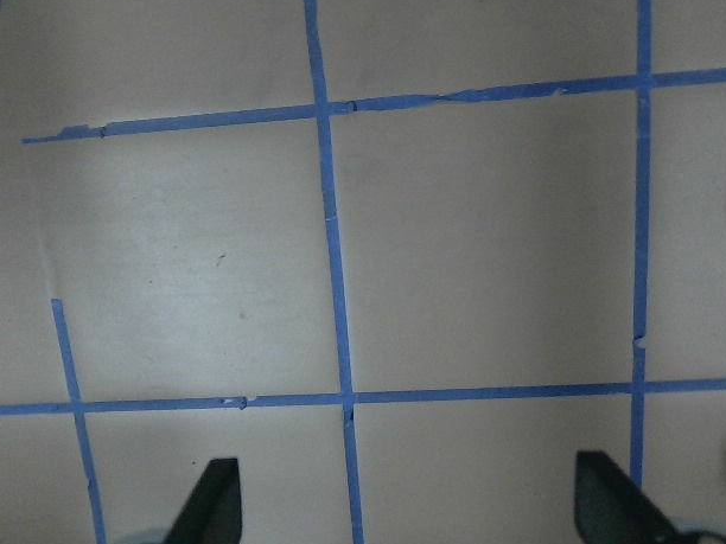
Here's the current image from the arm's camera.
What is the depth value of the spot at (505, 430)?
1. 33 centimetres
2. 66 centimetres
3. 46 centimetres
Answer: 3
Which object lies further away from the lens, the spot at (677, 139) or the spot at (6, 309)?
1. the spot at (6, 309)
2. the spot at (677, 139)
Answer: 1
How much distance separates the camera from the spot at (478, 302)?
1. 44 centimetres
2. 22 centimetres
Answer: 1
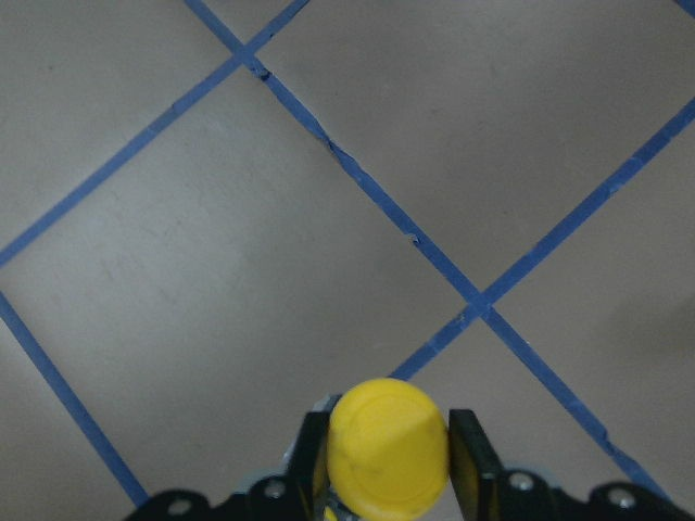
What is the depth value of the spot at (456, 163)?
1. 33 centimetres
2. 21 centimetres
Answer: 1
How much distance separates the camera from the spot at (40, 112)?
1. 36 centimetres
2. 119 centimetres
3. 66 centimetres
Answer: 1
